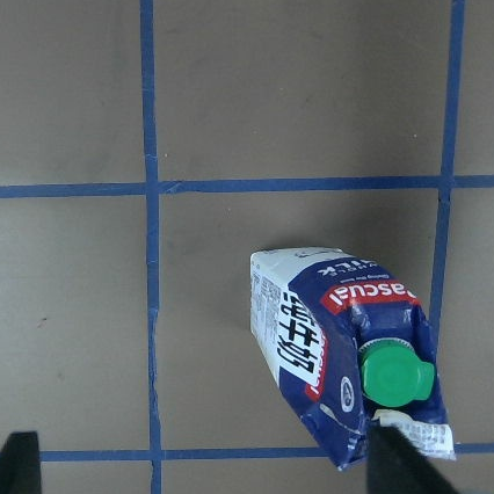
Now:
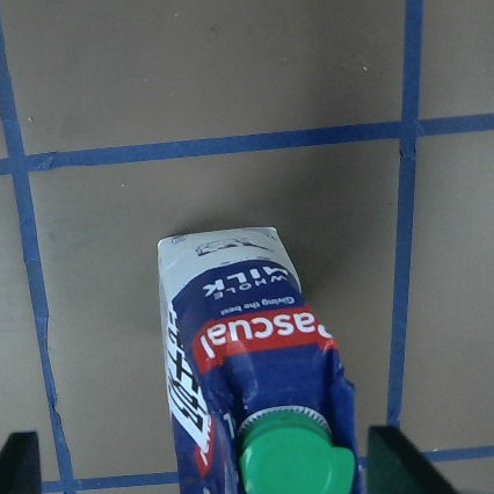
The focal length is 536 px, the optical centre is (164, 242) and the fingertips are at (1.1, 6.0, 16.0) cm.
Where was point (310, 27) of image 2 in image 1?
[377, 104]
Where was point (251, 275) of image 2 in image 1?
[353, 264]
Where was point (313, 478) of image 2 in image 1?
[408, 381]
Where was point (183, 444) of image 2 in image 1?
[292, 387]
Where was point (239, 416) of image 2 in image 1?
[359, 342]
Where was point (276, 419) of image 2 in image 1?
[383, 344]
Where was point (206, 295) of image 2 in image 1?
[323, 274]
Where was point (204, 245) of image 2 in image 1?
[300, 252]
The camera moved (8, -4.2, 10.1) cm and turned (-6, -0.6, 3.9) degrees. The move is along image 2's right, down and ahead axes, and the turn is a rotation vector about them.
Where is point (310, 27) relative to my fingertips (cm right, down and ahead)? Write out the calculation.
In image 1: (377, 104)
Lens distortion: small
Without the rotation = (377, 104) rotated by (6, 0.6, -3.9) degrees = (379, 26)
Parallax in x = 379 − 310 = 69 px
Pixels from centre = 379 − 164 = 215 px
Depth = (focal length × move right − pixels from centre × move ahead) ÷ parallax = (536 × 8 − 215 × 10.1) ÷ 69 = (4288 − 2171.5) ÷ 69 = 2116.5 ÷ 69 = 30.7 cm
Right of the camera = (x − centre x) × depth ÷ focal length = (310 − 164) × 30.7 ÷ 536 = 8.4 cm
Down from the camera = (y − centre y) × depth ÷ focal length = (27 − 242) × 30.7 ÷ 536 = -12.3 cm
From the fingertips = (right, down, depth) − fingertips = (8.4, -12.3, 30.7) − (1.1, 6.0, 16.0) = (7.3, -18.3, 14.7) cm
Between the fingers? no
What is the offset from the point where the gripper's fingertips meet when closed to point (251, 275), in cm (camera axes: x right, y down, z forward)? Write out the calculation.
In image 1: (353, 264)
Lens distortion: small
Without the rotation = (353, 264) rotated by (6, 0.6, -3.9) degrees = (359, 195)
Parallax in x = 359 − 251 = 108 px
Pixels from centre = 359 − 164 = 195 px
Depth = (focal length × move right − pixels from centre × move ahead) ÷ parallax = (536 × 8 − 195 × 10.1) ÷ 108 = (4288 − 1969.5) ÷ 108 = 2318.5 ÷ 108 = 21.5 cm
Right of the camera = (x − centre x) × depth ÷ focal length = (251 − 164) × 21.5 ÷ 536 = 3.5 cm
Down from the camera = (y − centre y) × depth ÷ focal length = (275 − 242) × 21.5 ÷ 536 = 1.3 cm
From the fingertips = (right, down, depth) − fingertips = (3.5, 1.3, 21.5) − (1.1, 6.0, 16.0) = (2.4, -4.7, 5.5) cm
Between the fingers? no
